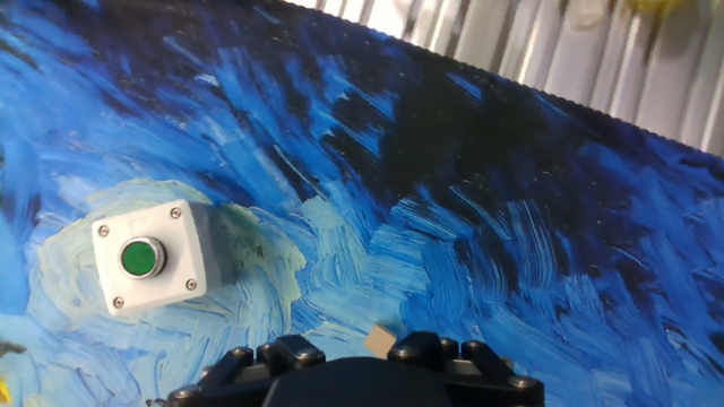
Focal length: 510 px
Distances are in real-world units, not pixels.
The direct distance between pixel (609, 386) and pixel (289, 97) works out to 342 mm.
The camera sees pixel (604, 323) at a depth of 402 mm.
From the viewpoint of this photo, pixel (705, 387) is 396 mm away.
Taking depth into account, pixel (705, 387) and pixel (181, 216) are 415 mm apart.
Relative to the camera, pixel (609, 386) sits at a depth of 399 mm.
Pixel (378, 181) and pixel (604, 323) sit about 210 mm from each other.
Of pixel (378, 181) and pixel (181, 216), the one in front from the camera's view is pixel (181, 216).
